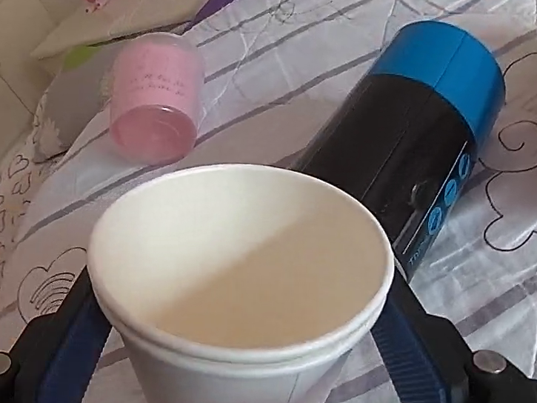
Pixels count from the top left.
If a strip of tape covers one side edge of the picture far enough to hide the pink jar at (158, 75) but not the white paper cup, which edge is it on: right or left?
left

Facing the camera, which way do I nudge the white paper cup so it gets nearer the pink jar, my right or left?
right

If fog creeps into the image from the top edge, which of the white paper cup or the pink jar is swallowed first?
the pink jar

